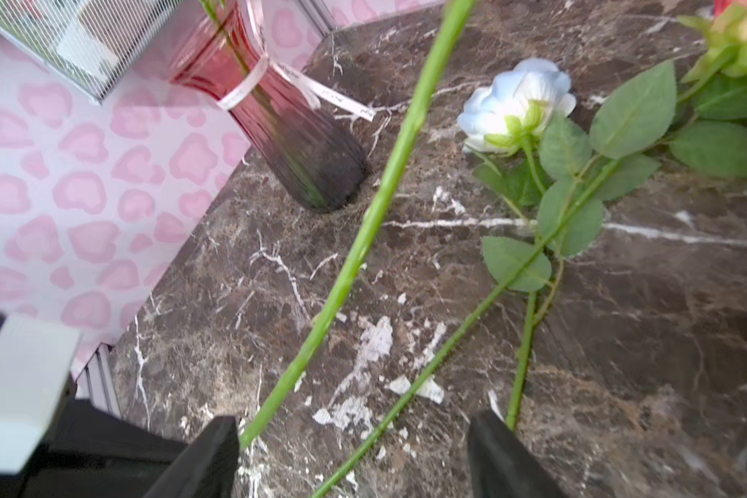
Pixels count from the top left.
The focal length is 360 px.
(1) Estimate how far from the lens the vase ribbon at (x=315, y=90) is. (Unit: mm)
Solution: 376 mm or so.
(2) How far left/right must the TCP travel to sit in line with the vase ribbon at (x=315, y=90) (mm)?
Solution: For the vase ribbon at (x=315, y=90): 35 mm left.
(3) Vertically, in the tool's frame, how far is it from the tool tip's line to the vase ribbon at (x=315, y=90) (mm)?
Solution: Target offset 42 mm up.
